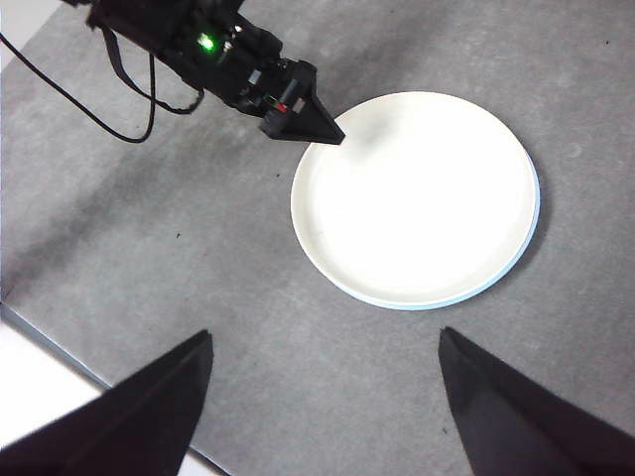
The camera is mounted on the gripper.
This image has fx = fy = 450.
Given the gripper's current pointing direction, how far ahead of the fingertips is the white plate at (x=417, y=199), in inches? 11.1
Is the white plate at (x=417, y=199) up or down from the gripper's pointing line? down
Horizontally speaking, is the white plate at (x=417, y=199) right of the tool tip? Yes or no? Yes
